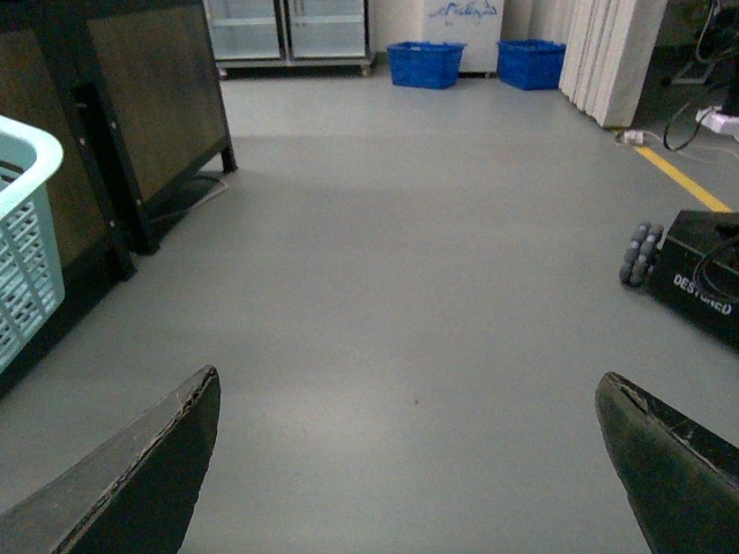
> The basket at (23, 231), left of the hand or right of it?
Left.
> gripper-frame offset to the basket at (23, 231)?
12.1 in to the left, then 3.5 in down, then 11.2 in forward.
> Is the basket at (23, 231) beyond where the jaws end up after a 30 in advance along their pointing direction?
No.
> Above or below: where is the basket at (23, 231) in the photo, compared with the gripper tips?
Above.
